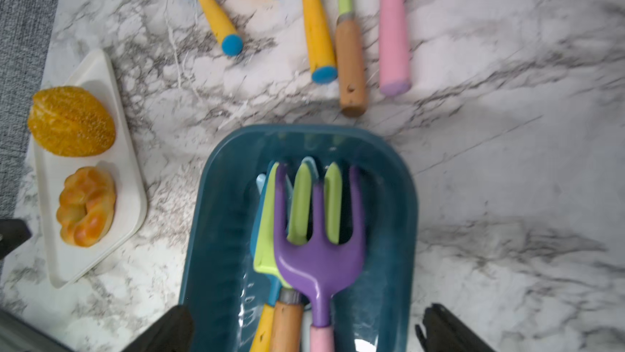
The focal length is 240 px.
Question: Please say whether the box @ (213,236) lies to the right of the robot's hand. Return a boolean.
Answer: False

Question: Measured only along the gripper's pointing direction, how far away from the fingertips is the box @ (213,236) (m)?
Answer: 0.109 metres

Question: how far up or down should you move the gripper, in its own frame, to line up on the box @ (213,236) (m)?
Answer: 0.046 metres down

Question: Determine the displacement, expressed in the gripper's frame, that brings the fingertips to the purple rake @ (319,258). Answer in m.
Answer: 0.009 metres to the right, 0.042 metres down, 0.079 metres forward

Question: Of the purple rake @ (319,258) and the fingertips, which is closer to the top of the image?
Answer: The purple rake @ (319,258)

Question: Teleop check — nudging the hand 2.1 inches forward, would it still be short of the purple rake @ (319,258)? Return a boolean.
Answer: True

